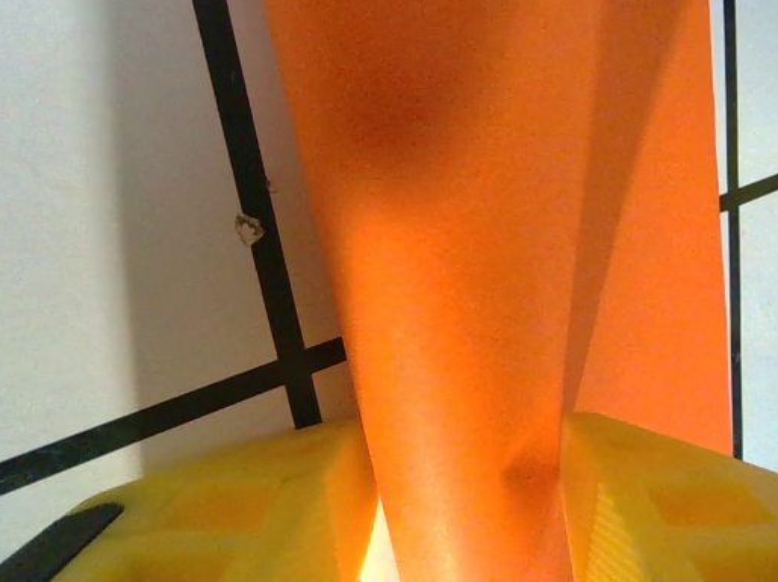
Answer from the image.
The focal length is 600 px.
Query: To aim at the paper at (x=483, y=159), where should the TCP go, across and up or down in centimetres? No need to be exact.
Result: right by 0cm and up by 4cm
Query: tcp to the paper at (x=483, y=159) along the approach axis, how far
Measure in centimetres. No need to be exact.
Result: 1cm
